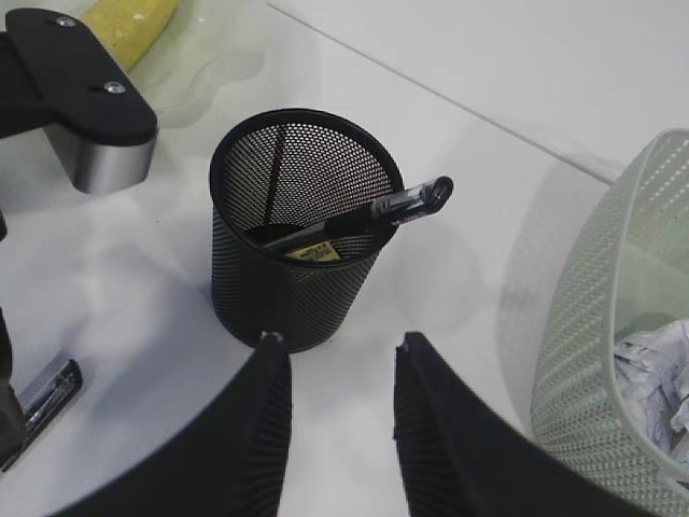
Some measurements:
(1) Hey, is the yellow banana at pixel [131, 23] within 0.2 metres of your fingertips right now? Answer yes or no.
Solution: No.
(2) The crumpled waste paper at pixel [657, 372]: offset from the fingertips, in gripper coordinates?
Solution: Right 0.174 metres, down 0.114 metres, forward 0.130 metres.
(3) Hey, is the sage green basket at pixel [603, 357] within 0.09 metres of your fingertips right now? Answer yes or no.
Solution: No.
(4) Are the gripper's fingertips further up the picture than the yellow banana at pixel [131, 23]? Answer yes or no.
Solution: No.
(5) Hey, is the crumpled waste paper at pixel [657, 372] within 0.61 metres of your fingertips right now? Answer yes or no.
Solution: Yes.
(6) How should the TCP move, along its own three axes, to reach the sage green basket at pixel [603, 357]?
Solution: Right 0.111 metres, down 0.065 metres, forward 0.080 metres.
